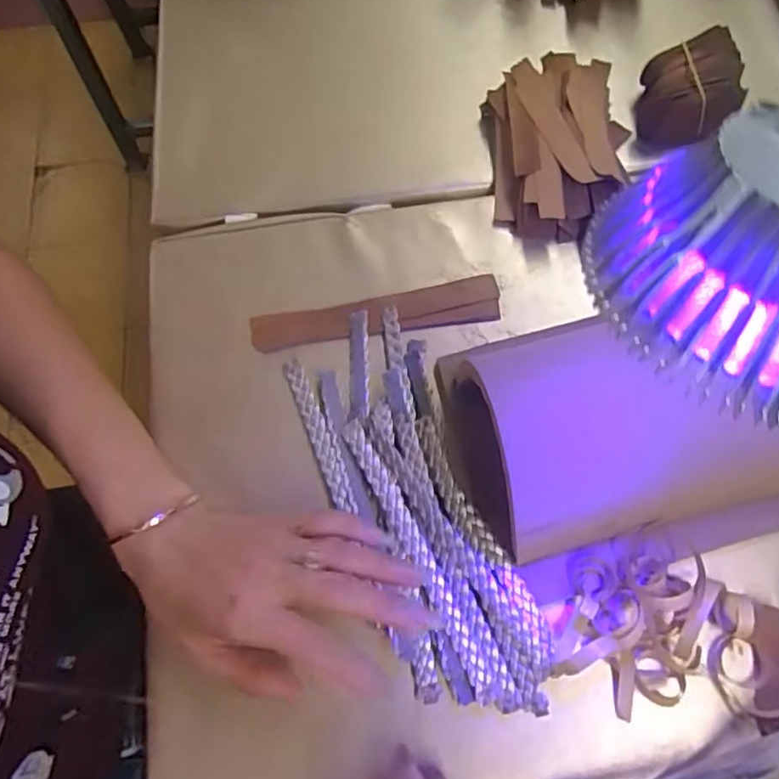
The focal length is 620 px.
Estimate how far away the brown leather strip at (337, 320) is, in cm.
41.9
